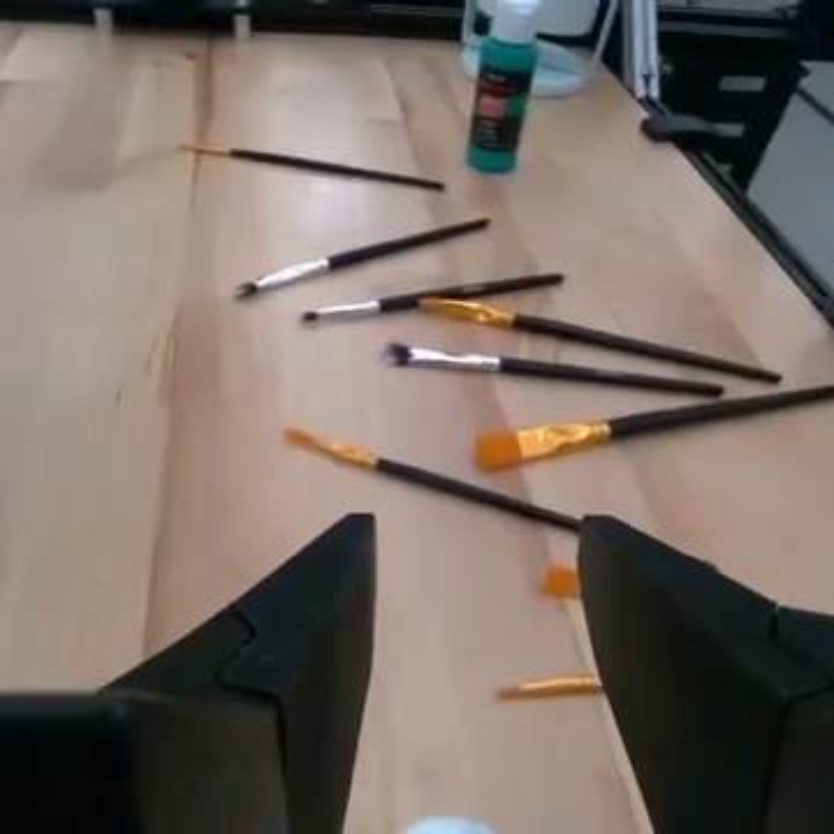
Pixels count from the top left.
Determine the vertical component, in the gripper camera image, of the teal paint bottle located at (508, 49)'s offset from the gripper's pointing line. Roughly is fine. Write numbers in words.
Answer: eleven centimetres up
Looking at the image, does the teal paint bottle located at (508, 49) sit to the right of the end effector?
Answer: yes
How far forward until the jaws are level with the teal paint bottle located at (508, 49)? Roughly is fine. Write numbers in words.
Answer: thirty-eight centimetres
